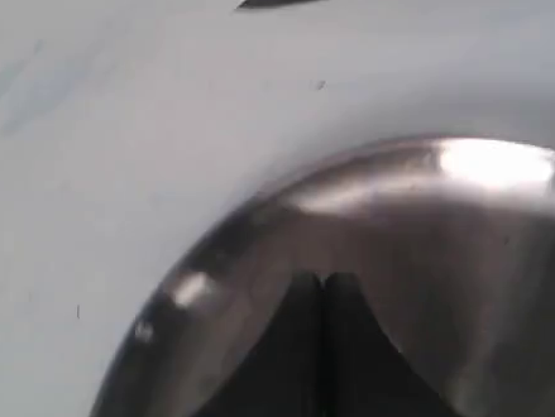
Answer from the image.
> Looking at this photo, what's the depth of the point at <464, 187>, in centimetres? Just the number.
25.4
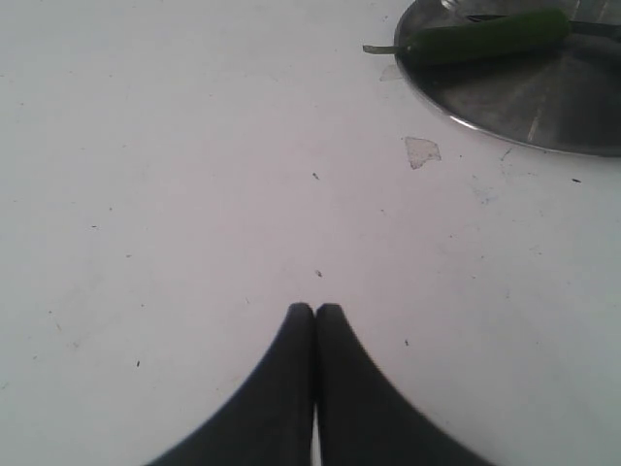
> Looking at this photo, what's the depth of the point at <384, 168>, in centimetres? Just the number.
29.8
